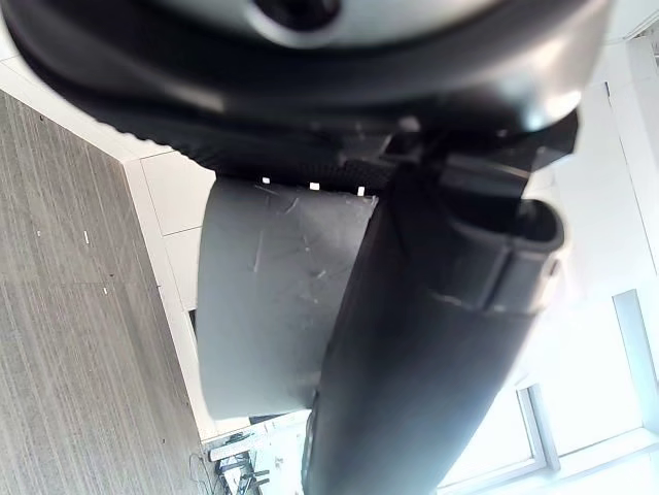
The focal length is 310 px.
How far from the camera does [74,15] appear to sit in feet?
0.125

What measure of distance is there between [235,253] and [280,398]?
0.144ft

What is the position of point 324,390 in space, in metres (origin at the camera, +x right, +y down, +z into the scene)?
(-0.005, 0.031, 0.074)

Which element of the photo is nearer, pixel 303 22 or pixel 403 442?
pixel 303 22

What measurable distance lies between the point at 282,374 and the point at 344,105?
0.072 metres

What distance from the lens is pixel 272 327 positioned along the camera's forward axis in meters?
0.086

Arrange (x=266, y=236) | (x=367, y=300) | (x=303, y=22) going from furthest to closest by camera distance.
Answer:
(x=266, y=236)
(x=367, y=300)
(x=303, y=22)

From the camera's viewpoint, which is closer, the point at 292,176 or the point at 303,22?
the point at 303,22

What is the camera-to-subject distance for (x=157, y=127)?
52 millimetres

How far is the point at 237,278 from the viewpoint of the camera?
8.6cm

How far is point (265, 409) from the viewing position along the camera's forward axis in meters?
0.094

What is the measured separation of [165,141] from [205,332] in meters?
0.050

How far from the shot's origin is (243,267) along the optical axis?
8.6 cm

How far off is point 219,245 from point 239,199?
1.5 cm

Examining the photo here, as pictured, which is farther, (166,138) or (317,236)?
(317,236)

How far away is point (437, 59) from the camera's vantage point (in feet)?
0.135

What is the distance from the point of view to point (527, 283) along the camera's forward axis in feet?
0.160

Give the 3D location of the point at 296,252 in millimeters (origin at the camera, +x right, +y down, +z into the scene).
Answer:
(-14, -2, 90)

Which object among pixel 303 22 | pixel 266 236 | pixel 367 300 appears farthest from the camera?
pixel 266 236

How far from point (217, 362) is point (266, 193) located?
5.0 cm

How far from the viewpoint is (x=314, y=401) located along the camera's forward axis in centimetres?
8.2

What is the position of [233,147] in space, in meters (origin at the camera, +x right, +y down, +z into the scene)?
(-0.022, -0.022, 0.061)
